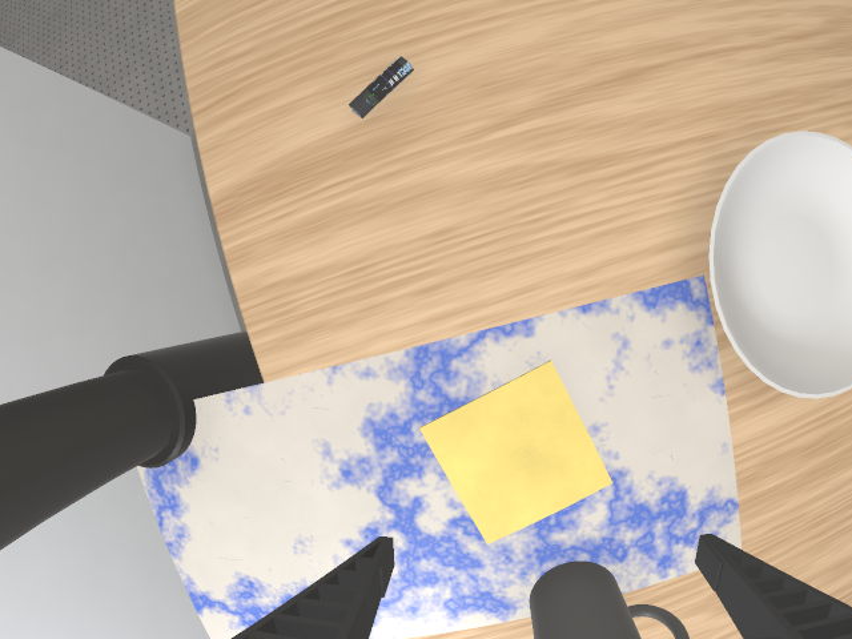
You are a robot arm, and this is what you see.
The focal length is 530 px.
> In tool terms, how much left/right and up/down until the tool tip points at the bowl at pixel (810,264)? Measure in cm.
22.3 cm to the right; 10.0 cm up
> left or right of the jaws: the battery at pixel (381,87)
left
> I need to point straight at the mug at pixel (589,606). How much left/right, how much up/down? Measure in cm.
4.6 cm to the right; 12.4 cm down
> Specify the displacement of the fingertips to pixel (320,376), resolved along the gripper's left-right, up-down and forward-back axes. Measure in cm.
13.9 cm to the left; 1.8 cm up; 20.1 cm forward
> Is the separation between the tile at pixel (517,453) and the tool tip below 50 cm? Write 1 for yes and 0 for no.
1
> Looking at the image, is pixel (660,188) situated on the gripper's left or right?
right
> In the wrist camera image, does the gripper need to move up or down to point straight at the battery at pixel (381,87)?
up
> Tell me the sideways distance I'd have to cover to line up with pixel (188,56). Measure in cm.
26.1 cm to the left
